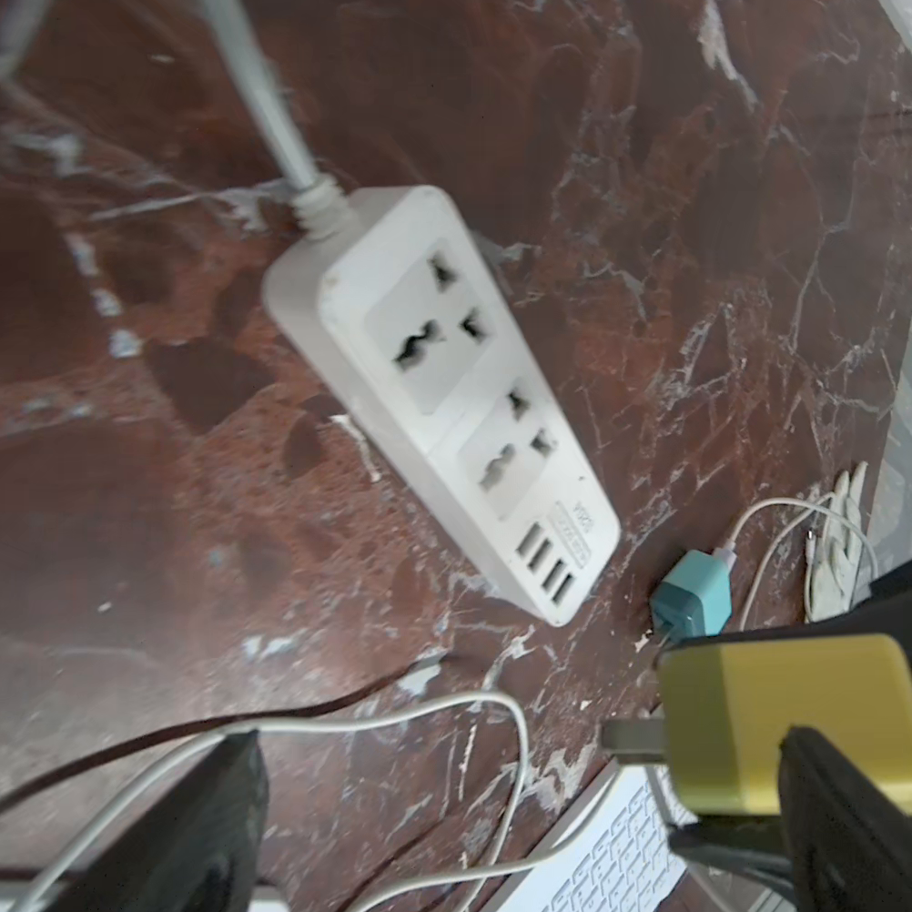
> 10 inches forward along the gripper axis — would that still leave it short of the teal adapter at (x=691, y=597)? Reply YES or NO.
NO.
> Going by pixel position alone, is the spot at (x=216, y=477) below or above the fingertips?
Above.
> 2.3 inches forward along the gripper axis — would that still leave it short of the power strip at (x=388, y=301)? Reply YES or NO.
YES.
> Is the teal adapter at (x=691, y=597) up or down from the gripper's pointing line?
Down.
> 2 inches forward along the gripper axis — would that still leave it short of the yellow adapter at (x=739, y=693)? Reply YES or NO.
NO.
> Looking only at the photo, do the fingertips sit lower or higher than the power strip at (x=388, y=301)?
Lower.
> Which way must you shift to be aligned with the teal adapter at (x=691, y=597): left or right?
Right.
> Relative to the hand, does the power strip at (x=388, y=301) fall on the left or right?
Left.
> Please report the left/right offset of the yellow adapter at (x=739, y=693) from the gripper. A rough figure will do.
Right by 0.04 meters.
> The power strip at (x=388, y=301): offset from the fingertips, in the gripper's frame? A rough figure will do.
Left by 0.03 meters; up by 0.04 meters; forward by 0.09 meters.
